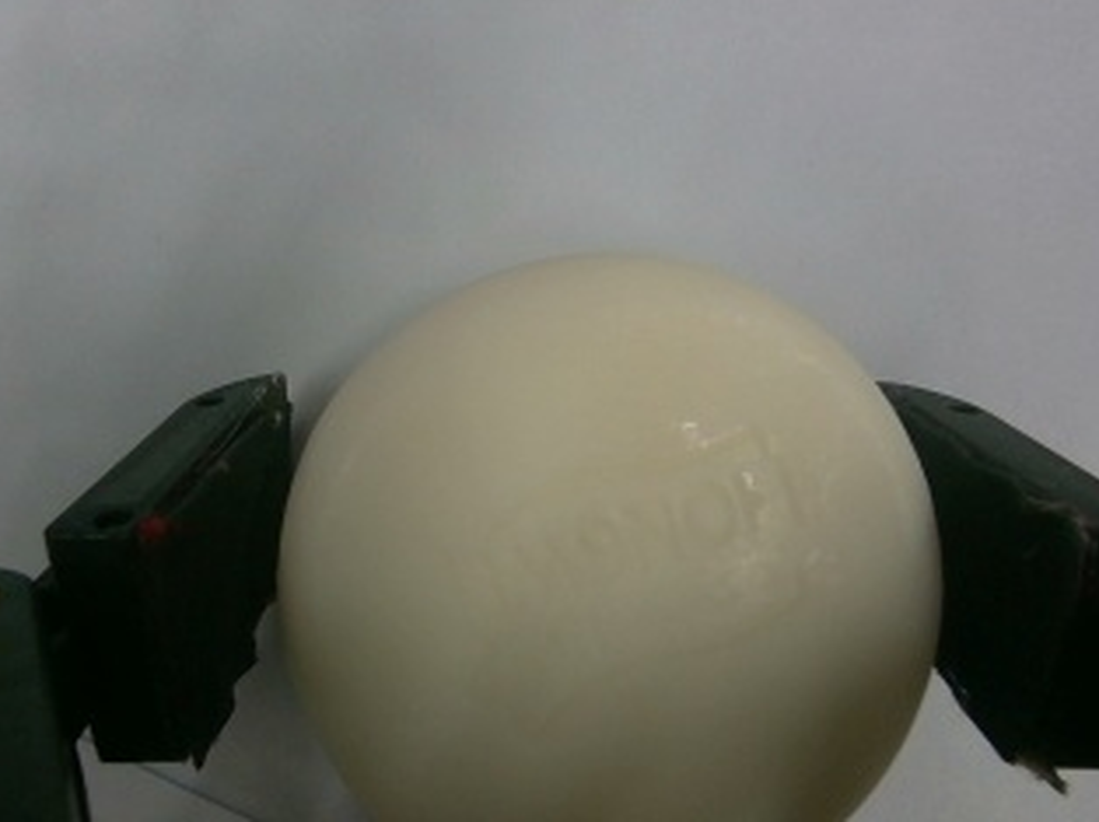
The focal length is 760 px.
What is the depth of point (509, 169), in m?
0.114
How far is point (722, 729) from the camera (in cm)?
6.6
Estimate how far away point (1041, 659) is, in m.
0.066
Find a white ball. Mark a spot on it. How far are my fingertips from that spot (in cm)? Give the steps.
Where the fingertips would meet: at (573, 446), depth ≈ 11.2 cm
White ball: at (610, 585), depth ≈ 6.6 cm
Forward = object depth - fingertip depth = 6.6 - 11.2 = -4.6 cm
Right of the fingertips ≈ -0.1 cm
Down from the fingertips ≈ 0.9 cm
Distance = √(forward² + right² + down²) = √((-4.6)² + (-0.1)² + 0.9²) = 4.7 cm
